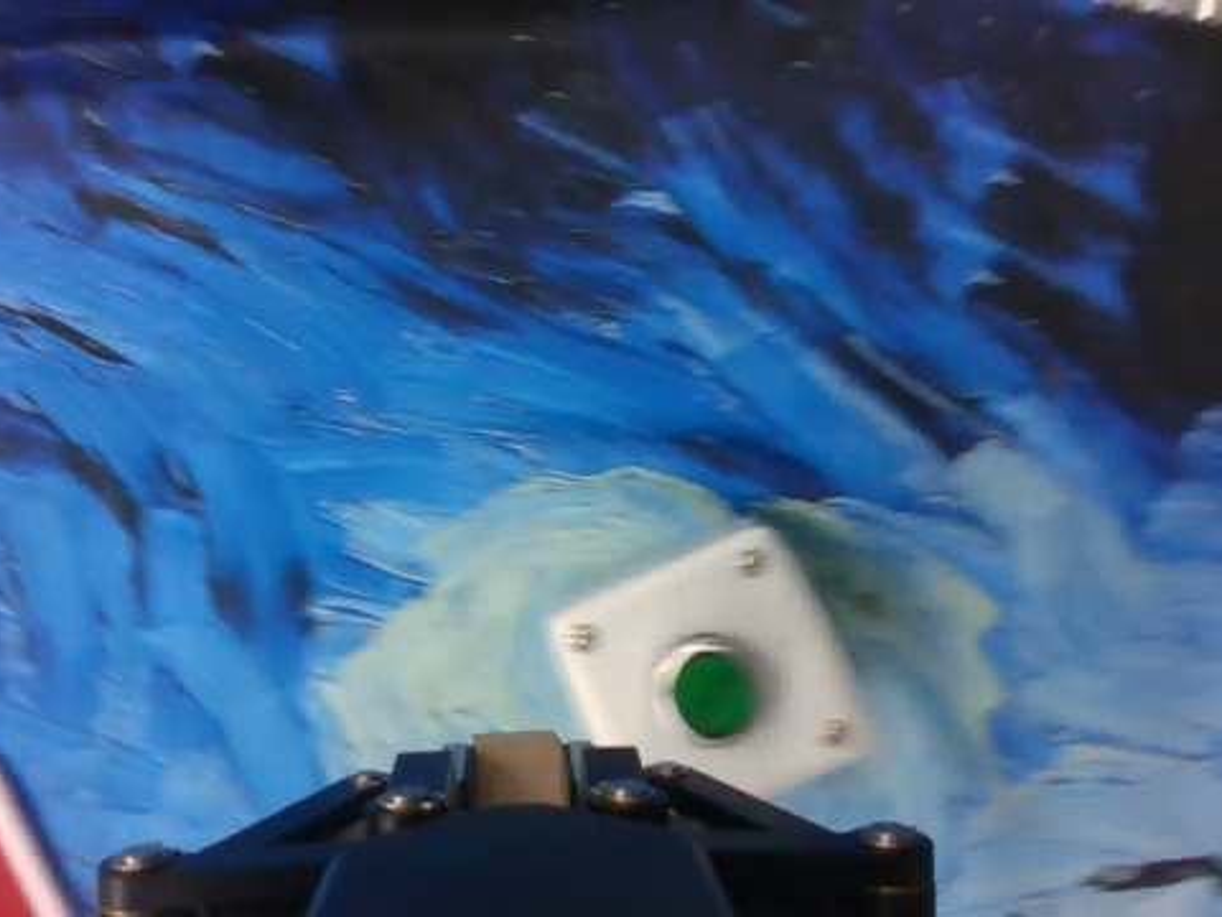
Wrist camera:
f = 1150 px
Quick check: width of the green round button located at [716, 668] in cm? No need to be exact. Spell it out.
two centimetres

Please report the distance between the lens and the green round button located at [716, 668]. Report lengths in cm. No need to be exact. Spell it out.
thirty centimetres

